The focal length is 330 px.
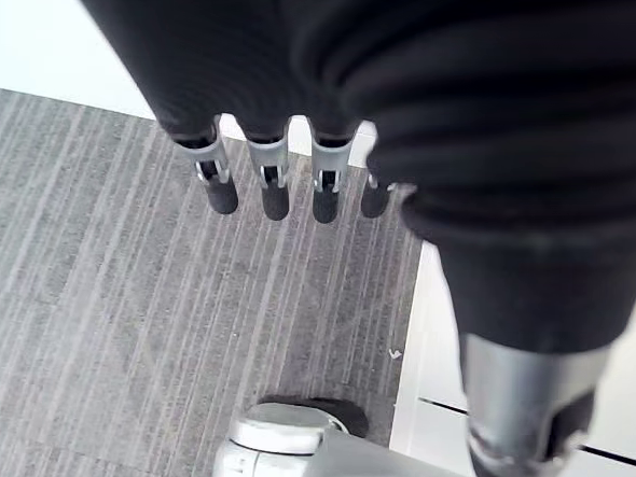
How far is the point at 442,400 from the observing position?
0.429 meters

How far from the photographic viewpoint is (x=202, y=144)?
129 millimetres

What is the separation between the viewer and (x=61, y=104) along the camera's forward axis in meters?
0.709

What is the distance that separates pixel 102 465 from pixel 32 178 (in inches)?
21.77

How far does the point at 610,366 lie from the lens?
0.649ft

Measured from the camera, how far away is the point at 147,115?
0.707 meters

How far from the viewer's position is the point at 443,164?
0.204 ft

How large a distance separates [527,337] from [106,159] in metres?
0.792

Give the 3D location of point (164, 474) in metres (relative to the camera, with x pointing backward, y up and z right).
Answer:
(-0.521, -0.387, -0.251)

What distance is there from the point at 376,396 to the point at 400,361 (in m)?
0.076

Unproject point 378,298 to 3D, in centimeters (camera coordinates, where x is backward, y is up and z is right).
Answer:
(-61.8, -11.5, 11.8)

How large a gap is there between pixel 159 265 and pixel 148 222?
9.1cm

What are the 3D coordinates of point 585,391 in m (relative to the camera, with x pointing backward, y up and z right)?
(-0.082, -0.040, 0.069)

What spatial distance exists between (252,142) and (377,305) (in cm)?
50.6

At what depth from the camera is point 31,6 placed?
1.603ft

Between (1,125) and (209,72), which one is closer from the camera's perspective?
(209,72)

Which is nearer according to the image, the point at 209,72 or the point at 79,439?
the point at 209,72

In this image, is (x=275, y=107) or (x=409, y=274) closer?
(x=275, y=107)

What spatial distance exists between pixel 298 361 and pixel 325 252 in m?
0.210

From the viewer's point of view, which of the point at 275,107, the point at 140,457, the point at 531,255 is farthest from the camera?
the point at 140,457

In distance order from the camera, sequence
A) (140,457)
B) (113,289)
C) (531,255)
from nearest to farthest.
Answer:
(531,255) → (140,457) → (113,289)

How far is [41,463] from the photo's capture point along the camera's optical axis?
1.679 ft

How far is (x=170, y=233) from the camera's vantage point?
2.103ft
